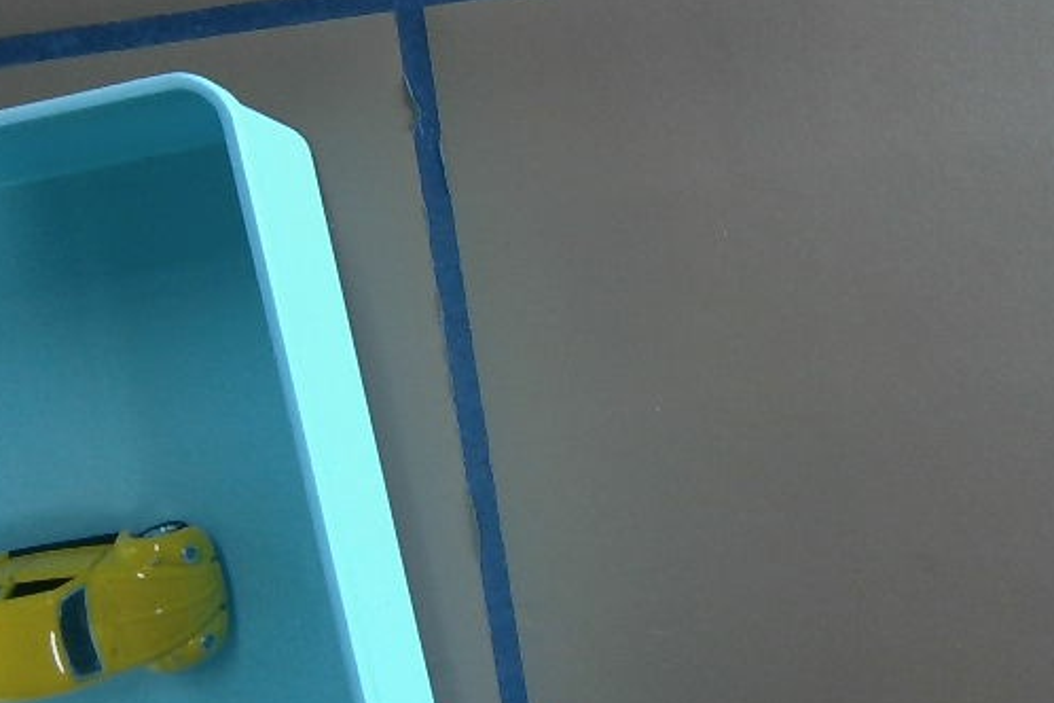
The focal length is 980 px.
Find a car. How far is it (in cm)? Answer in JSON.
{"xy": [37, 621], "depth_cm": 32.2}
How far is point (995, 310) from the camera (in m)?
0.36
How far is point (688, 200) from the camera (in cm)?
35.4
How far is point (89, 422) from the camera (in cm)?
35.3
